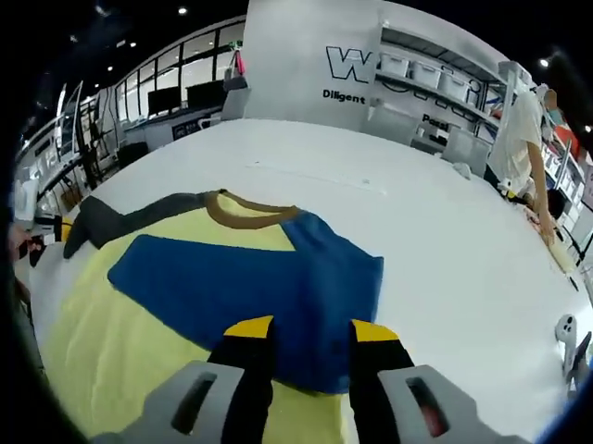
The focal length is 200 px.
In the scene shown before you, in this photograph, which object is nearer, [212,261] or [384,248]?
[212,261]

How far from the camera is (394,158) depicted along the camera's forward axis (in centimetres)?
54.1

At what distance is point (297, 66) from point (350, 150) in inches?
89.66

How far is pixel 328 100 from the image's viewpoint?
2064 mm

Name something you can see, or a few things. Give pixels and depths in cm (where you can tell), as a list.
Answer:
- yellow garment (102, 351)
- blue sleeve (269, 287): 17.0 cm

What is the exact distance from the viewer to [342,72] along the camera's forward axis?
1.790 m

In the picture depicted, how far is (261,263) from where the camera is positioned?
19.0 cm

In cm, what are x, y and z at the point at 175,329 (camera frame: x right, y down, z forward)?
(-11.2, 8.3, 12.2)

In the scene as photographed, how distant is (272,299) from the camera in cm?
16.0

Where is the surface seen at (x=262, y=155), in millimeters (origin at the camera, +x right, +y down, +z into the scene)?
(-107, -180, 429)

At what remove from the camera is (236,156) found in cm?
42.0

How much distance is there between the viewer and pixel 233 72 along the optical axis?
1700mm

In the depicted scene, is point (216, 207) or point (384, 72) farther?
point (384, 72)

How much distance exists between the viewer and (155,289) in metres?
0.144

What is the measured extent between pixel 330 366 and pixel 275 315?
6.1cm

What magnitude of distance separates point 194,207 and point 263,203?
105 mm

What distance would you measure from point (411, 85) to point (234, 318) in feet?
7.731

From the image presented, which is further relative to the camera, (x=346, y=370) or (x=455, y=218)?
(x=455, y=218)
